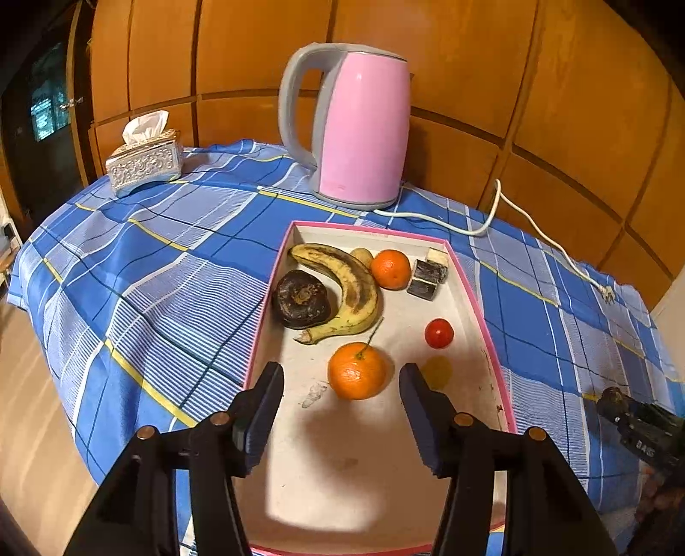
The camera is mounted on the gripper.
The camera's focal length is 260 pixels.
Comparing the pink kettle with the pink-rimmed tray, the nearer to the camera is the pink-rimmed tray.
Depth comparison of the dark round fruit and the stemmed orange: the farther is the dark round fruit.
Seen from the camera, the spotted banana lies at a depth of 22.6 centimetres.
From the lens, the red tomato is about 20.9 centimetres away.
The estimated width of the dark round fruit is 4.5 centimetres.
